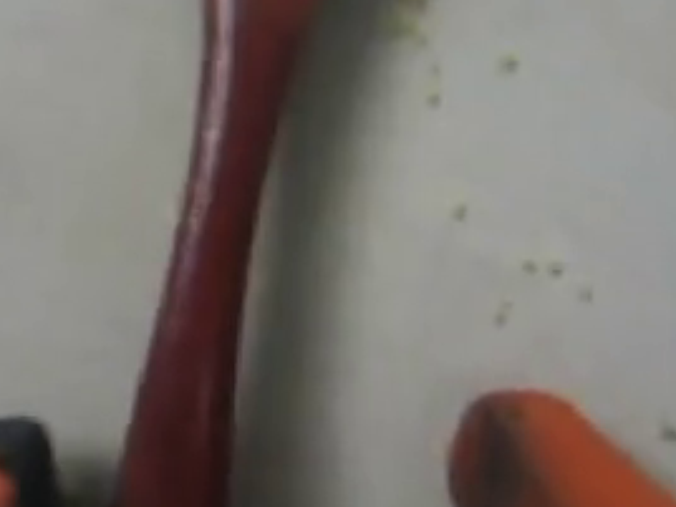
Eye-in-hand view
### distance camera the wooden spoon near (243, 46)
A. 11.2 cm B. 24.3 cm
A.

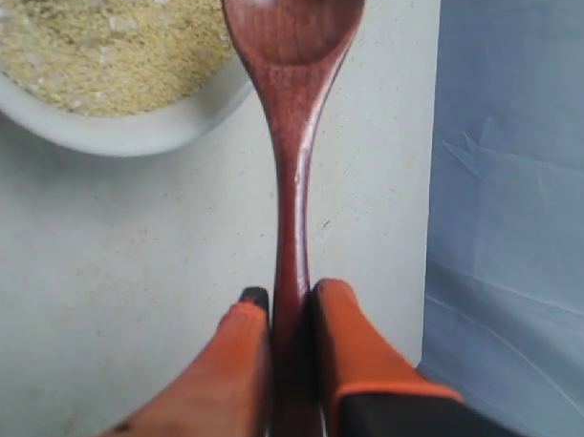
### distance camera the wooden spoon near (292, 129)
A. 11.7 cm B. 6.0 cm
A.

